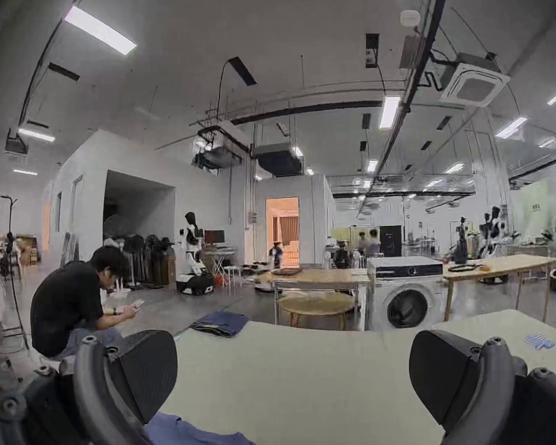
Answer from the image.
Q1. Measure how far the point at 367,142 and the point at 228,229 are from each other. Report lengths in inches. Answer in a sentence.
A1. From the point at 367,142 to the point at 228,229 it is 258.8 in.

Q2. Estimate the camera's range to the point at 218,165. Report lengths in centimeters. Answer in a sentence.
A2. Relative to the camera, the point at 218,165 sits at a depth of 626.9 cm.

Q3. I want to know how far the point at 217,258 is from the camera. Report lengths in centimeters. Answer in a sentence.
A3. Relative to the camera, the point at 217,258 sits at a depth of 480.5 cm.

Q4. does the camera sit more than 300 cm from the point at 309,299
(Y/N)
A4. N

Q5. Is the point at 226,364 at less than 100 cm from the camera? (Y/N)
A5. Y

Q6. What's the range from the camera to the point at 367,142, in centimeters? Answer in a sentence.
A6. From where the picture was taken, the point at 367,142 is about 789.0 cm away.

